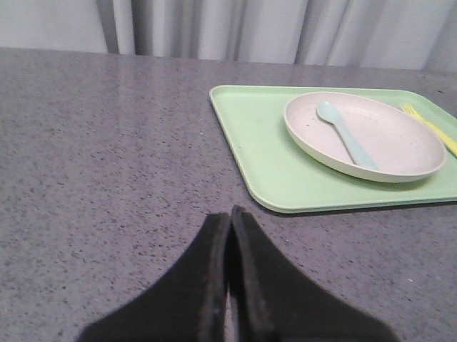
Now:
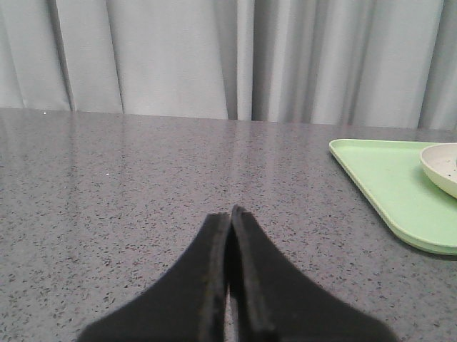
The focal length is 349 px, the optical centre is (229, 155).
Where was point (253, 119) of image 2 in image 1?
[136, 52]
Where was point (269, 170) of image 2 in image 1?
[150, 128]
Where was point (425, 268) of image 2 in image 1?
[271, 228]
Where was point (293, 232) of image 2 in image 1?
[168, 204]
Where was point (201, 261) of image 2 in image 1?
on the gripper
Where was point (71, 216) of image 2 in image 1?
out of view
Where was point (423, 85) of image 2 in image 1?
[300, 21]
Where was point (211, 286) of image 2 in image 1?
on the gripper
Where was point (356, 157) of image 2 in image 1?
[234, 106]
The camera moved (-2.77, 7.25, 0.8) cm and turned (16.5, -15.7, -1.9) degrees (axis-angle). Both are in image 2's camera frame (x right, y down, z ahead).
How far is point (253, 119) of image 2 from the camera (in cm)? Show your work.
In image 1: (136, 52)
Lens distortion: small
Without the rotation = (136, 52) rotated by (-16.5, 15.7, 1.9) degrees = (238, 156)
Parallax in y = 156 − 119 = 37 px
Pixels from centre = 156 − 155 = 1 px
Depth = (focal length × move down − pixels from centre × move ahead) / parallax = (349 × 7.25 − 1 × 0.8) / 37 = (2530.25 − 0.8) / 37 = 2529.45 / 37 = 68.4 cm
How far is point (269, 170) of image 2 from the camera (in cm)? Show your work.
In image 1: (150, 128)
Lens distortion: small
Without the rotation = (150, 128) rotated by (-16.5, 15.7, 1.9) degrees = (246, 229)
Parallax in y = 229 − 170 = 59 px
Pixels from centre = 229 − 155 = 74 px
Depth = (focal length × move down − pixels from centre × move ahead) / parallax = (349 × 7.25 − 74 × 0.8) / 59 = (2530.25 − 59.2) / 59 = 2471.05 / 59 = 41.9 cm
